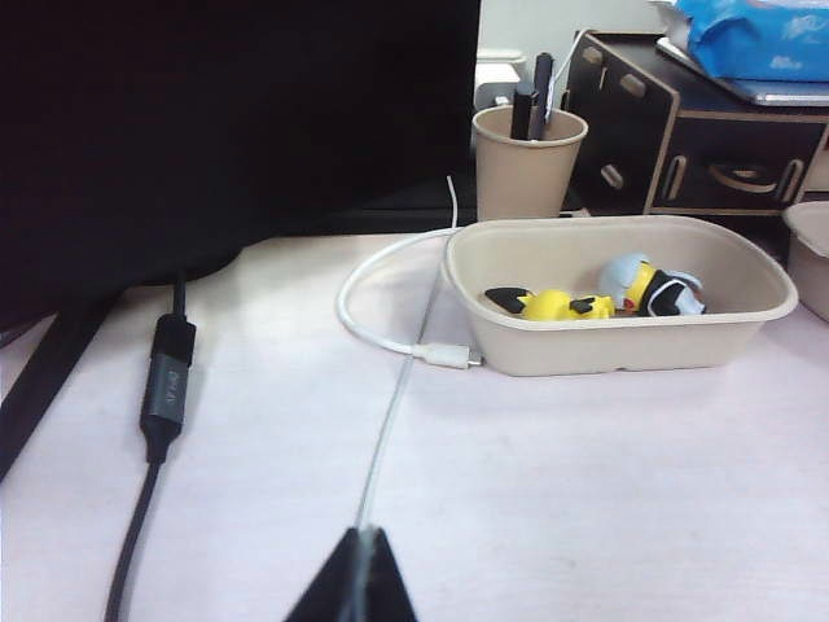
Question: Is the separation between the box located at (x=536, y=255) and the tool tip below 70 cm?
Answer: yep

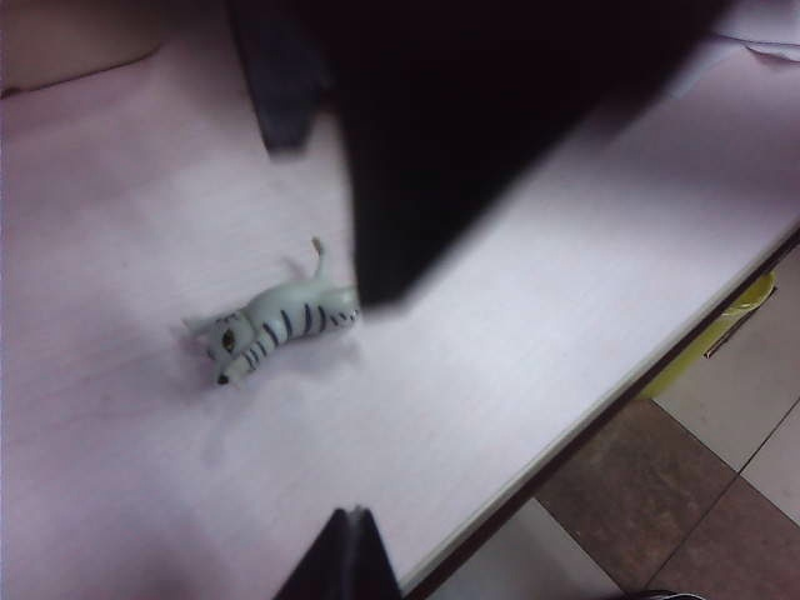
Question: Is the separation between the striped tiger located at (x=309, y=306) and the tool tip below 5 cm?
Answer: nope

